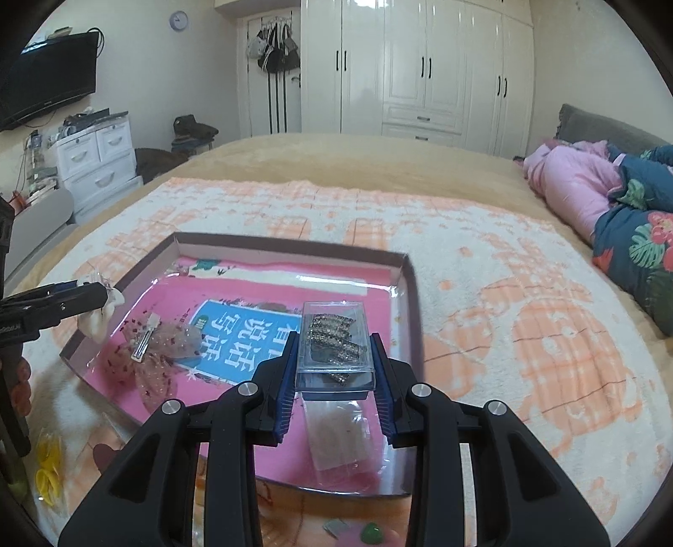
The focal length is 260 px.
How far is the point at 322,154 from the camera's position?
0.840 m

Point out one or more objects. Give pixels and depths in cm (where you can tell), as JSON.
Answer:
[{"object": "small clear bag", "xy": [336, 433]}, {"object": "bow clip", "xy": [168, 341], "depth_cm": 17.5}]

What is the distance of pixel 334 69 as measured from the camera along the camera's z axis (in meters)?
1.876

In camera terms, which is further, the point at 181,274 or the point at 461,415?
the point at 181,274

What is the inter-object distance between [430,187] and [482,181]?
290 millimetres

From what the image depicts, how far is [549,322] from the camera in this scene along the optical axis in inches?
8.61

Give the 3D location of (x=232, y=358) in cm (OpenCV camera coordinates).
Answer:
(-8.4, 6.8, 19.6)

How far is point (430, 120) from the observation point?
2.032 meters

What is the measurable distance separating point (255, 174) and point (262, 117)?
110.46 inches

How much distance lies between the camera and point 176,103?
1.623 m

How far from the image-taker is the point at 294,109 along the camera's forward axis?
259.2 cm

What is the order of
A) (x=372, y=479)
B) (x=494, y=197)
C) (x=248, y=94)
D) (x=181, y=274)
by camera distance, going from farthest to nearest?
(x=248, y=94), (x=494, y=197), (x=181, y=274), (x=372, y=479)

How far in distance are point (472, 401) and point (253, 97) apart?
353.1cm

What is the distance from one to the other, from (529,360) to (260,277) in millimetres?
298

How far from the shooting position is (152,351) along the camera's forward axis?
16.5 centimetres

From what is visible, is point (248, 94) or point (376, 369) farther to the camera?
point (248, 94)

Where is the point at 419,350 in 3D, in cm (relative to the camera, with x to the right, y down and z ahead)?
(6.1, 5.2, 17.2)

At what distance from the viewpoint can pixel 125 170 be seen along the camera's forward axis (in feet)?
3.503
